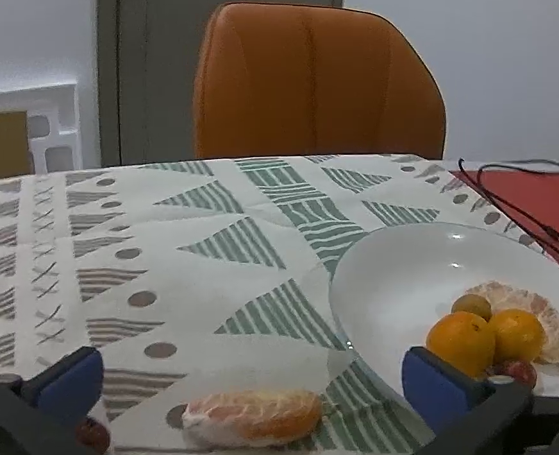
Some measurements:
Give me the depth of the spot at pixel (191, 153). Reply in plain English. It's about 174.0 cm away.
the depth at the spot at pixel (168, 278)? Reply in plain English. Approximately 31.3 cm.
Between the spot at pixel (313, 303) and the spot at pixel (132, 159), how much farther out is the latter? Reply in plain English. Just about 135.3 cm.
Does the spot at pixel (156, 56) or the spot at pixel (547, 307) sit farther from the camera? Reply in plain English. I think the spot at pixel (156, 56).
